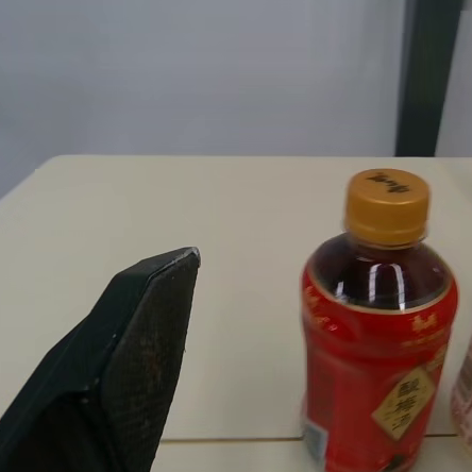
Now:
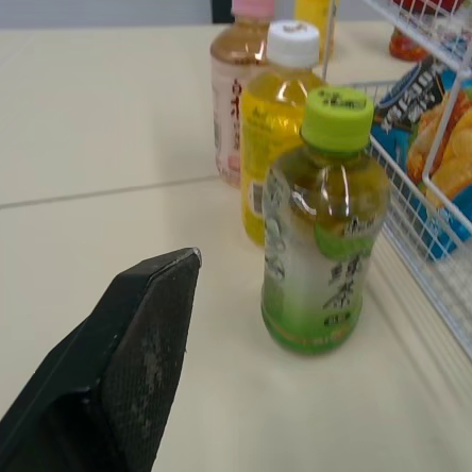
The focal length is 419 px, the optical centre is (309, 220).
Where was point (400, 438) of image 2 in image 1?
out of view
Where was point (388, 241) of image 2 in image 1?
out of view
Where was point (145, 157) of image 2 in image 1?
hidden
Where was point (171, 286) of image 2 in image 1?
on the gripper
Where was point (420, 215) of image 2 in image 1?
out of view
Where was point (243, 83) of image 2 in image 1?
out of view
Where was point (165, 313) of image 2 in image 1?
on the gripper
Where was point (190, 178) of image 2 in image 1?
hidden
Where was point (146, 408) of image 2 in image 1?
on the gripper
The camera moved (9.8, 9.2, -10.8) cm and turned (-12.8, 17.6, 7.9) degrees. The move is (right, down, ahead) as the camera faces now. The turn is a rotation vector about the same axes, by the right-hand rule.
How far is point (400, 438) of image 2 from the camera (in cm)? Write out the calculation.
In image 1: out of view, so can't triangulate
Depth by eye ≈ 22.2 cm
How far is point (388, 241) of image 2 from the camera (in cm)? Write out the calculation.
In image 1: out of view, so can't triangulate
Depth by eye ≈ 33.0 cm
